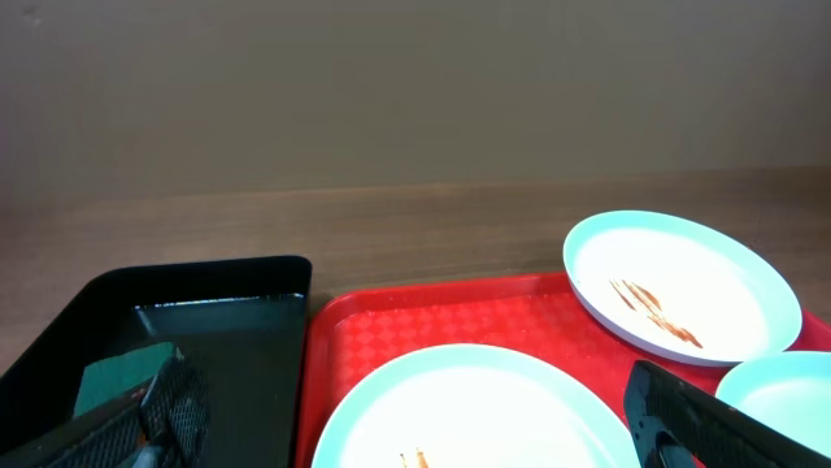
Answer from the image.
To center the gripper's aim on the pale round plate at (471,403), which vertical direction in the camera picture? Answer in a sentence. To line up on the pale round plate at (471,403), the camera view shows the gripper should go down.
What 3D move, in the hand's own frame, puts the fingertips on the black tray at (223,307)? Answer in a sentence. The fingertips will meet the black tray at (223,307) after a gripper-frame move of 0.173 meters to the left, 0.152 meters down and 0.239 meters forward.
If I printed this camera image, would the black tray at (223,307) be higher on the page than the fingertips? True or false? True.
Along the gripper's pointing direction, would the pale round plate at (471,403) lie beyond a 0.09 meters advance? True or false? True
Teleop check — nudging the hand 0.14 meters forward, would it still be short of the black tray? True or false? True
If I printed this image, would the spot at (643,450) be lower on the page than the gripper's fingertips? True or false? True.
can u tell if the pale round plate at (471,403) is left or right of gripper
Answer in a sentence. The pale round plate at (471,403) lies to the gripper's right.
